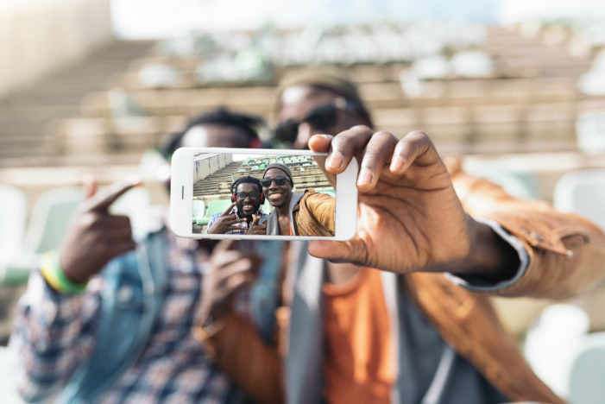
[request] length the white smartphone located at (260, 194) please
A rough figure will do.
[reply] ~6 inches
[request] Range to the white smartphone located at (260, 194)? A rough figure will do.
[reply] ~21 inches
[request] how wide the white smartphone located at (260, 194) is? A rough figure will do.
[reply] ~3 inches
